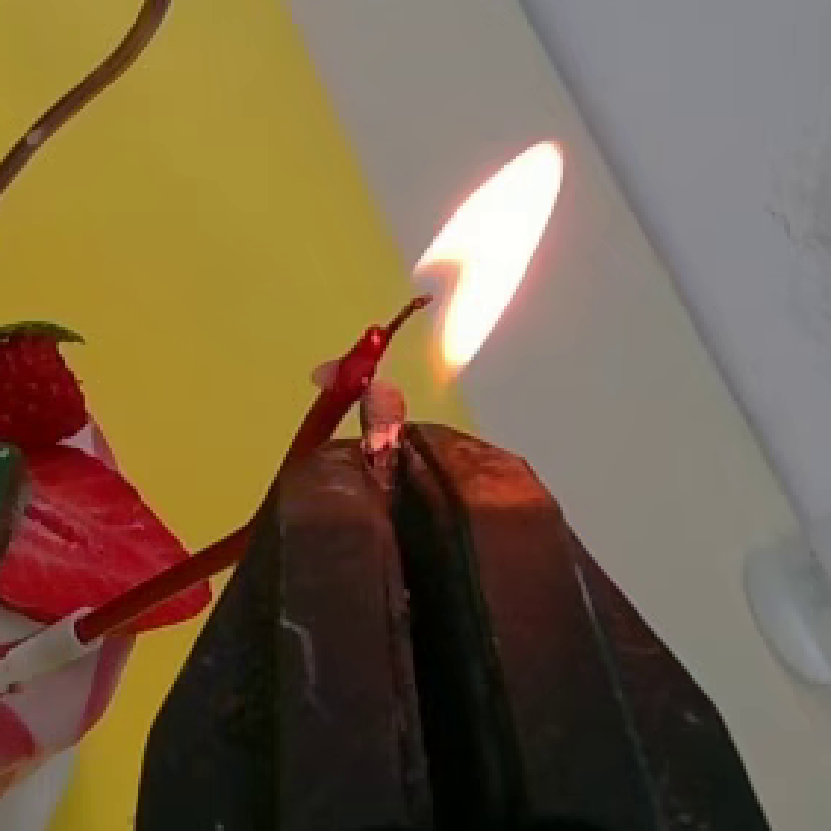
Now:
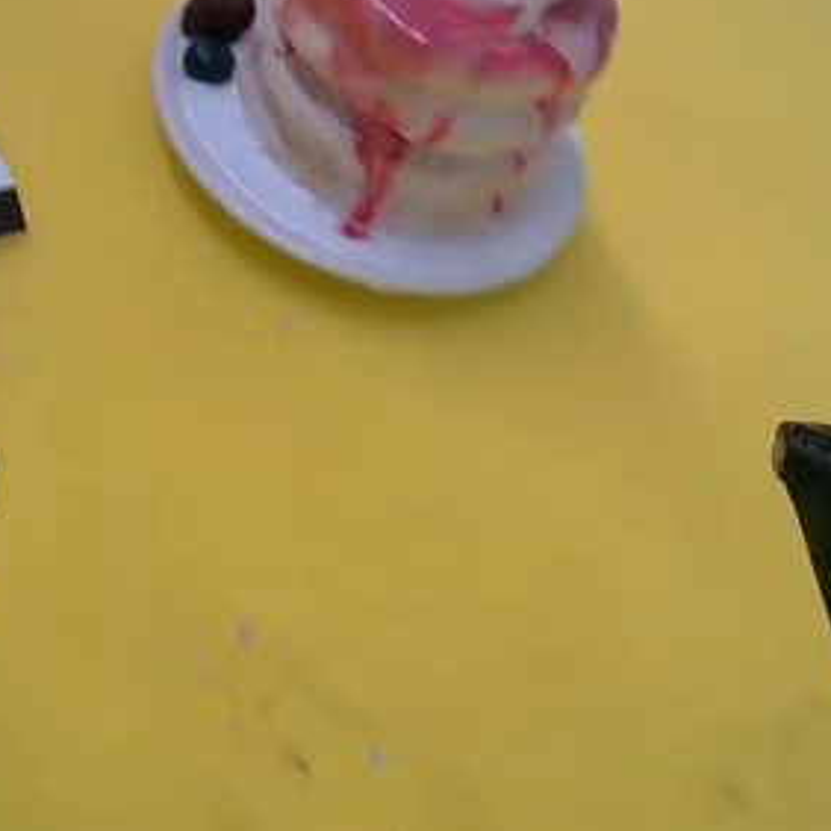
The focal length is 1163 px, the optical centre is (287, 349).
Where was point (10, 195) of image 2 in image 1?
out of view
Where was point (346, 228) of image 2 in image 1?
out of view
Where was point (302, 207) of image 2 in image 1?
out of view
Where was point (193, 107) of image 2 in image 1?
out of view
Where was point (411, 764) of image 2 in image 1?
out of view
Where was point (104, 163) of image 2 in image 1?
out of view
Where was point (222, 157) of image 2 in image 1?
out of view
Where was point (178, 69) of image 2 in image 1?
out of view
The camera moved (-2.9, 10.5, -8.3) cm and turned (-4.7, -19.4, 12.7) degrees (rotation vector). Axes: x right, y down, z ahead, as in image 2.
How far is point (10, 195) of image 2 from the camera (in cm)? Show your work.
Match in image 1: out of view, so can't triangulate
Estimated depth: about 26.5 cm
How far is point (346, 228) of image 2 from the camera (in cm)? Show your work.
Match in image 1: out of view, so can't triangulate
Estimated depth: about 27.9 cm
